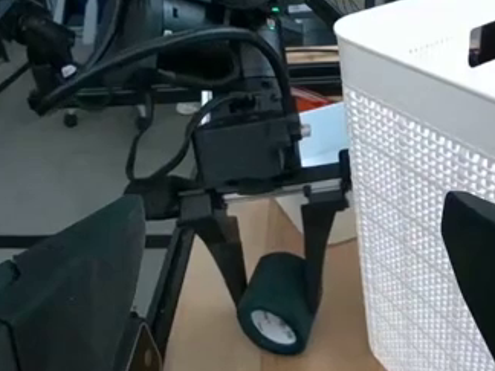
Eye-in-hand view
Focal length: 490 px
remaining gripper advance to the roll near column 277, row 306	161 mm
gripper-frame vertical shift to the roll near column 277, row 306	Down by 154 mm
